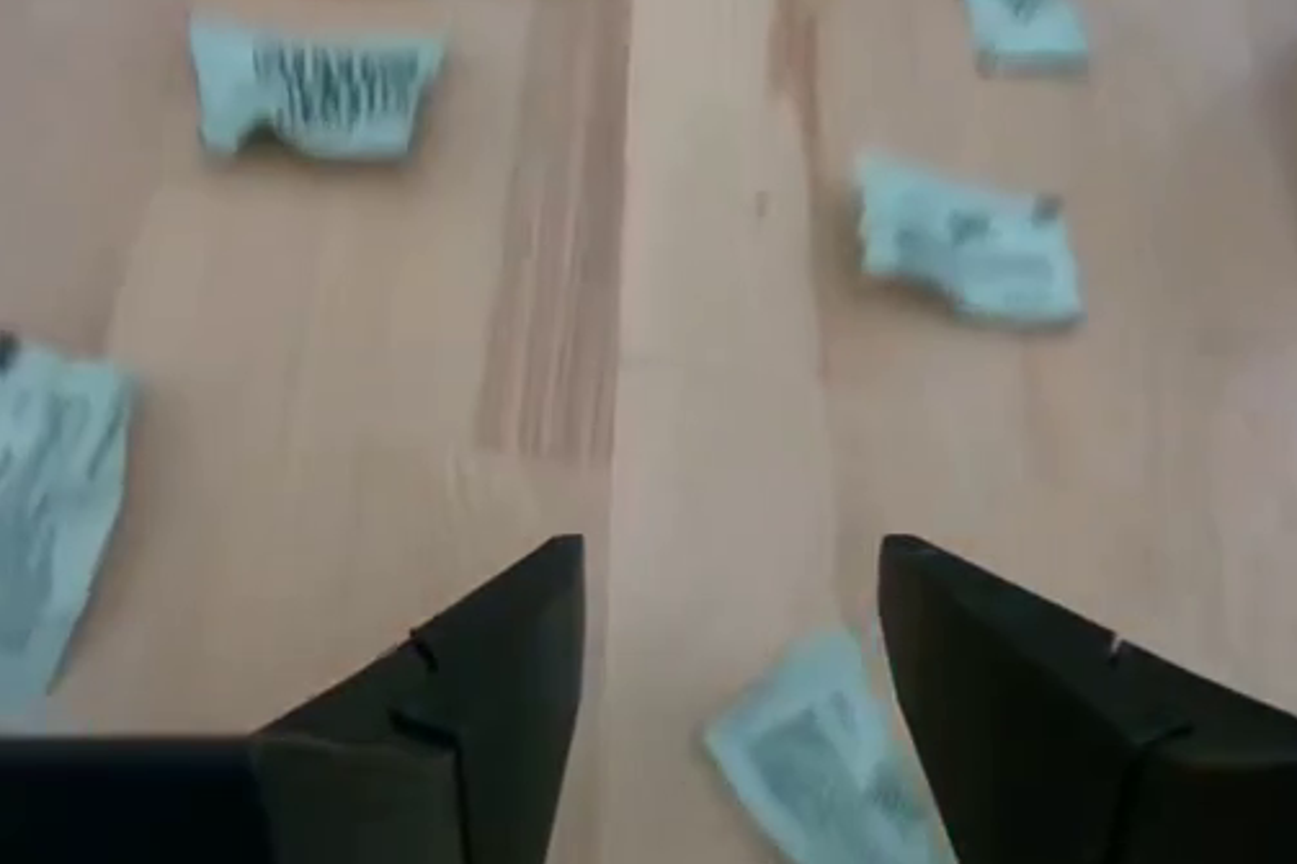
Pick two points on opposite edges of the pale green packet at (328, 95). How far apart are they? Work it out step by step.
True span ~ 4.1 cm
Opposite edges: (200, 85), (421, 103)
Span in pixels = sqrt((421 - 200)**2 + (103 - 85)**2) = 222 px
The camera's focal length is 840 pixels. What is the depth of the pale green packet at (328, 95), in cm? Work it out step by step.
Depth = focal length * true span / span in pixels = 840 * 4.1 / 222 = 15.5 cm
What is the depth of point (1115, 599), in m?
0.17
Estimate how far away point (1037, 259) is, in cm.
19.1
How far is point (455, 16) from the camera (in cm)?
17.7
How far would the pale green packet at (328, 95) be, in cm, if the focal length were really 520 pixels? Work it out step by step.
Depth = focal length * true span / span in pixels = 520 * 4.1 / 222 = 9.6 cm
